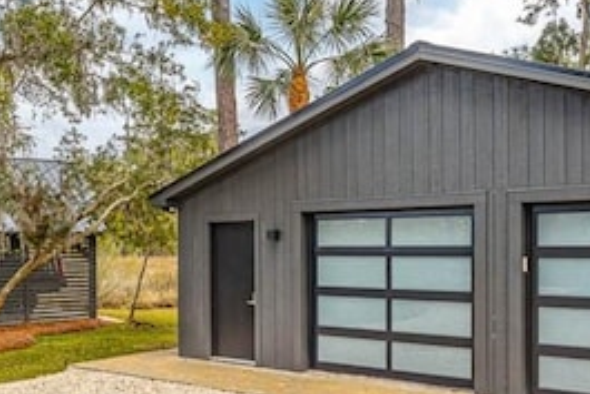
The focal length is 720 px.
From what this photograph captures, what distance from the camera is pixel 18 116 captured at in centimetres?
1062

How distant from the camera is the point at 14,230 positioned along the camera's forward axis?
13.0 metres

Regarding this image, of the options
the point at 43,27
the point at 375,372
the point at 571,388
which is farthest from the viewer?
the point at 43,27

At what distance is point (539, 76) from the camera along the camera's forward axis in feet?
21.0

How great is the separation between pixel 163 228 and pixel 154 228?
16cm

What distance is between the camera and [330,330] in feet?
26.8

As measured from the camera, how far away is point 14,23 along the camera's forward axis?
30.0 feet

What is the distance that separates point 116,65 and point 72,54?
1.25m

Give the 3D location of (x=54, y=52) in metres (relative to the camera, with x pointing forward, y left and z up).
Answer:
(9.41, 3.06, 1.83)

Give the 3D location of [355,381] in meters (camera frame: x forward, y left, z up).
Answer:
(7.71, -0.65, -2.00)

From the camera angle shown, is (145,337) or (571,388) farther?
(145,337)

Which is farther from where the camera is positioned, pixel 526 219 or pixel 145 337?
pixel 145 337

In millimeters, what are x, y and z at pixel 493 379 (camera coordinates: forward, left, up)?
(6738, -1883, -1736)

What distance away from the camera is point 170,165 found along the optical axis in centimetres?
1244

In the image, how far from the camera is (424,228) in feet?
24.3

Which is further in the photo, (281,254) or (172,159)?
(172,159)

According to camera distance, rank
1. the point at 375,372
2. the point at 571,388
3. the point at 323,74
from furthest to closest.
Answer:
1. the point at 323,74
2. the point at 375,372
3. the point at 571,388

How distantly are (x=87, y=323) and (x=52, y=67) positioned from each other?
5.92 m

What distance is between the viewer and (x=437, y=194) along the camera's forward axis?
23.5 feet

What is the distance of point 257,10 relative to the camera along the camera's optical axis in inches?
447

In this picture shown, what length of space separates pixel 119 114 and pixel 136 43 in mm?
1151

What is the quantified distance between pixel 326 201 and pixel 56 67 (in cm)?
414

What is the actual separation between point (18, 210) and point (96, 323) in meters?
3.09
